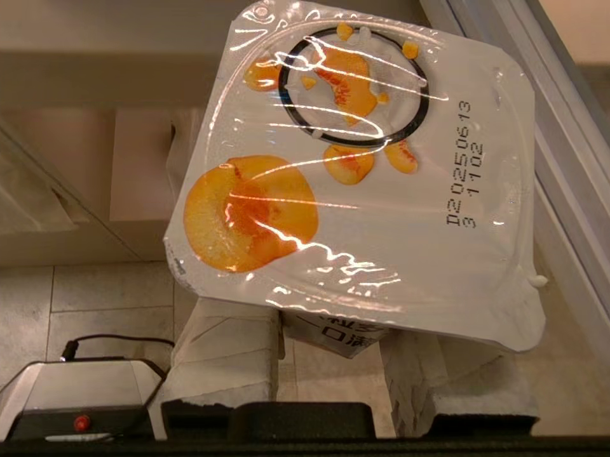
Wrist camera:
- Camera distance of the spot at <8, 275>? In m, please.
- 1.108m.
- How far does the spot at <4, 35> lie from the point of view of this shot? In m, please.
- 0.315m.
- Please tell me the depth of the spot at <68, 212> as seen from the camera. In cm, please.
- 76.7cm.
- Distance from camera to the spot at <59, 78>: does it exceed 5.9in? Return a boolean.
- True
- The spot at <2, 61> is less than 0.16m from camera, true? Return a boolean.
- False
